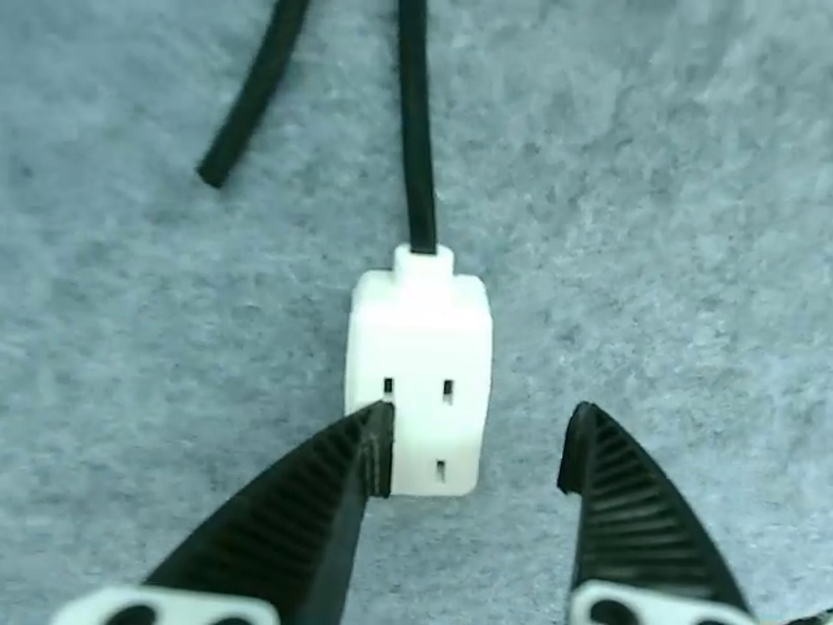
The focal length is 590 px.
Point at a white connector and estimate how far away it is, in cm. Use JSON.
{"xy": [421, 318], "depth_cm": 12.0}
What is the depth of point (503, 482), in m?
0.168
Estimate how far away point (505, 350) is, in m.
0.142
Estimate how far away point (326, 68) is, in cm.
10.3
